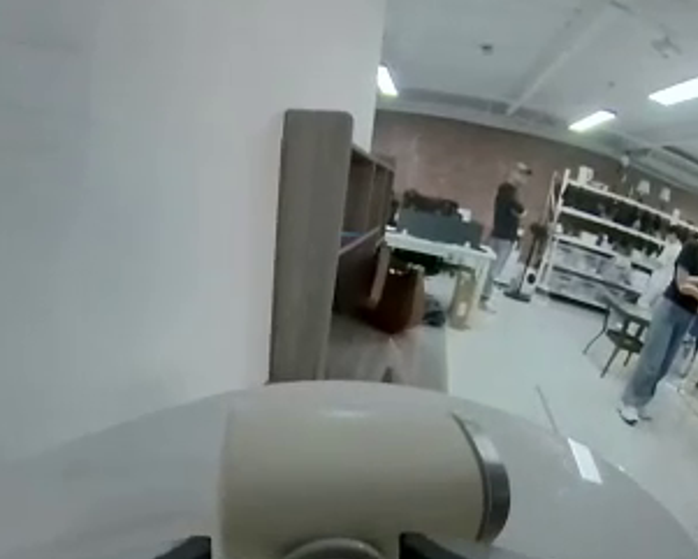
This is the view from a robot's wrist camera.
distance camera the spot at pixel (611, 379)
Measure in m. 2.91 m
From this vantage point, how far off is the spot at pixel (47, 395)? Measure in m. 0.25 m
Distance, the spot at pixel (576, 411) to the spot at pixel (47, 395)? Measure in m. 3.00 m
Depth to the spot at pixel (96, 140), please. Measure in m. 0.29 m
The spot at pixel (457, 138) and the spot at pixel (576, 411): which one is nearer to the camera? the spot at pixel (576, 411)
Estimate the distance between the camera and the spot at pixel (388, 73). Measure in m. 4.72 m
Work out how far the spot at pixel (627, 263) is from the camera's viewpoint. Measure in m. 4.91 m
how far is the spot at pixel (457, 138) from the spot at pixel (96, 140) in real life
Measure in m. 5.81 m
